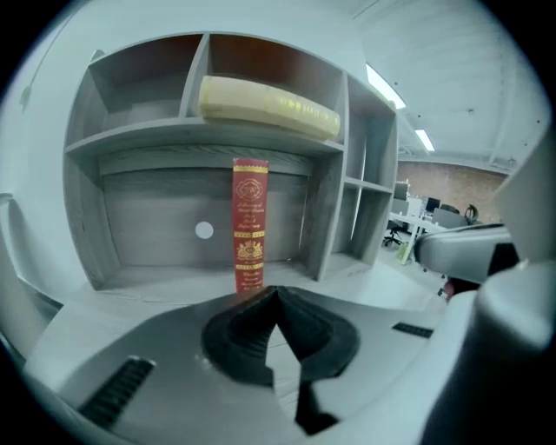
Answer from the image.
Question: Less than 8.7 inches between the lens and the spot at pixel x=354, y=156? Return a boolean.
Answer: false

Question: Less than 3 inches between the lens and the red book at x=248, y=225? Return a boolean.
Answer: false

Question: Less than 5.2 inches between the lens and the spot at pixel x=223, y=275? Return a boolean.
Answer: false

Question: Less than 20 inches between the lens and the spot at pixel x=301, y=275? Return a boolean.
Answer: true

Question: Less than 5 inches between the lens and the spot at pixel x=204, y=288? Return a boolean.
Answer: false

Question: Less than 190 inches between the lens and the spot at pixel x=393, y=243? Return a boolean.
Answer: true

